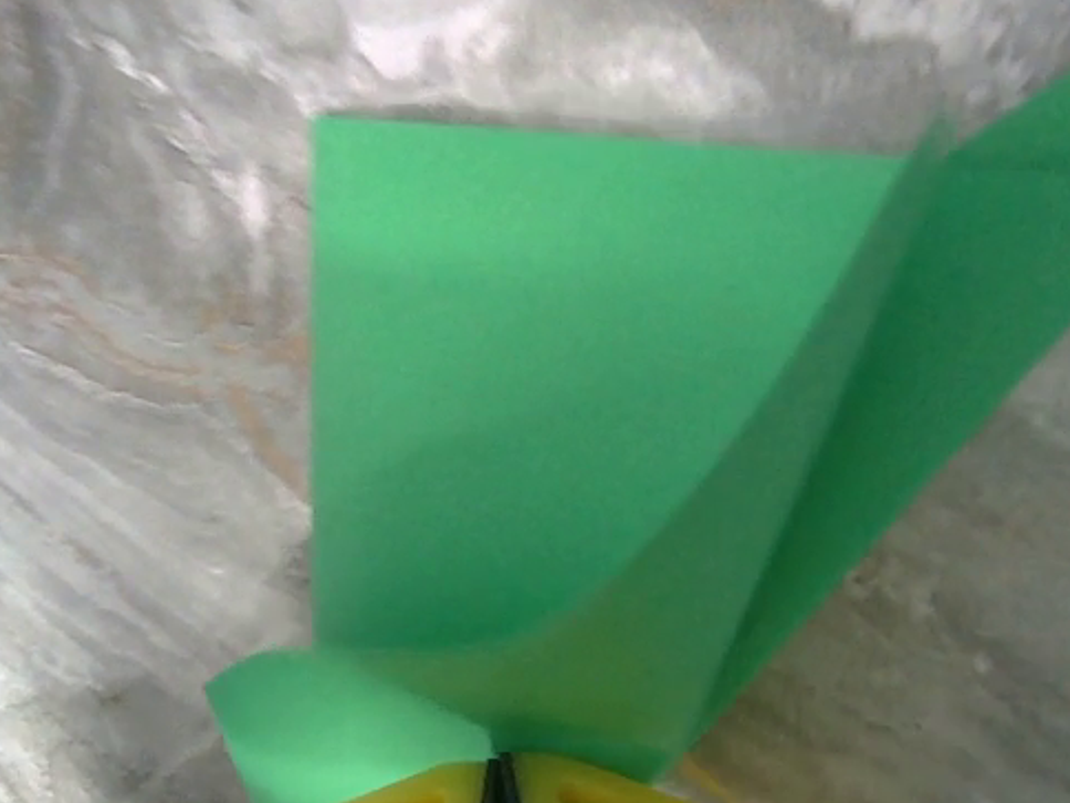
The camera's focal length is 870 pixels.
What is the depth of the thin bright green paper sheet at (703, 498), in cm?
8.5
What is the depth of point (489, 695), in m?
0.106
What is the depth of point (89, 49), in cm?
12.3
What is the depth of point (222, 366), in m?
0.124
